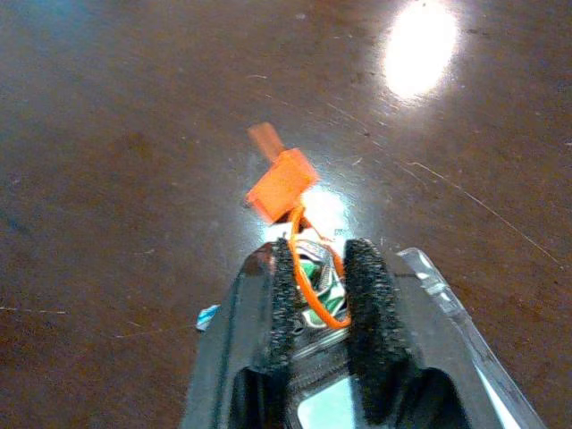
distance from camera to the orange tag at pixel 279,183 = 5.4 inches
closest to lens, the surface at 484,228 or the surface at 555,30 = the surface at 484,228
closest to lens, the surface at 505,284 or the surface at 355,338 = the surface at 355,338
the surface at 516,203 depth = 5.1 inches
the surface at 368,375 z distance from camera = 3.1 inches
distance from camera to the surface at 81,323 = 4.6 inches
